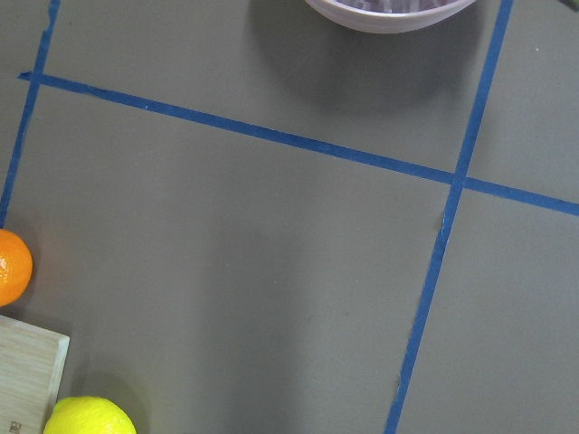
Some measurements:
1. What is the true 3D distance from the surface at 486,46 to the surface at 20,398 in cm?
~52.7 centimetres
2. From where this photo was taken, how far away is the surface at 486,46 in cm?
~36.0 centimetres
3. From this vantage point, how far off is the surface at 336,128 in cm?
~37.2 centimetres
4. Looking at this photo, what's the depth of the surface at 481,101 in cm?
~36.1 centimetres
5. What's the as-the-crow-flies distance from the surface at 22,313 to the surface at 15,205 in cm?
~10.4 centimetres
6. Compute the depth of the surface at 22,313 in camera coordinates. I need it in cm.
~40.1 centimetres
